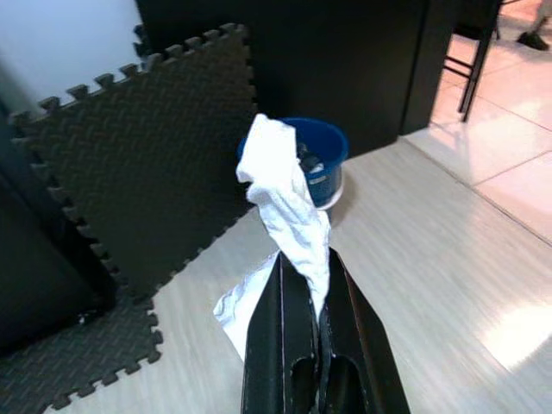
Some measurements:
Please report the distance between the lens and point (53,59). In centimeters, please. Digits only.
84.6
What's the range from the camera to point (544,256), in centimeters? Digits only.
91.1
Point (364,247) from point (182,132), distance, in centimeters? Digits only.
57.8
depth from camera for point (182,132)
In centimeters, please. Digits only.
79.6
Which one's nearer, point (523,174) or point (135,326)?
point (135,326)
